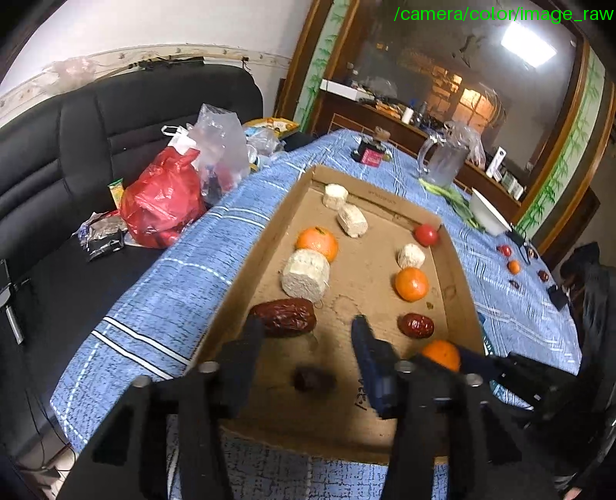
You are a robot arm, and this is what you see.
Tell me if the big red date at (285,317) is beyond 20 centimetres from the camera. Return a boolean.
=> false
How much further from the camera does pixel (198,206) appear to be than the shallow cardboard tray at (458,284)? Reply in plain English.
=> By about 35.7 centimetres.
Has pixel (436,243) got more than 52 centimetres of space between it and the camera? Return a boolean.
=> false
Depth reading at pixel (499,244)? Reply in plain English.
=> About 44.9 centimetres from the camera.
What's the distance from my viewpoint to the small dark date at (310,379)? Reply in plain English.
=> That's 13.5 centimetres.
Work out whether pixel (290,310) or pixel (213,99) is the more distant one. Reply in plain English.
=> Farther: pixel (213,99)
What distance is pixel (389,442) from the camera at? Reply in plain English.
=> 11.7 centimetres, roughly.
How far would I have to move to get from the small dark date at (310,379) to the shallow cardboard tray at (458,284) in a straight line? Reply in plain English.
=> Roughly 19.5 centimetres.
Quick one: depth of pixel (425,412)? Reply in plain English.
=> 5.2 centimetres or so.
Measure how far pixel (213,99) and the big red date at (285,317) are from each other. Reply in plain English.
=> approx 111.0 centimetres
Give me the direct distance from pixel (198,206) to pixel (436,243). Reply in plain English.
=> Straight line: 56.5 centimetres.
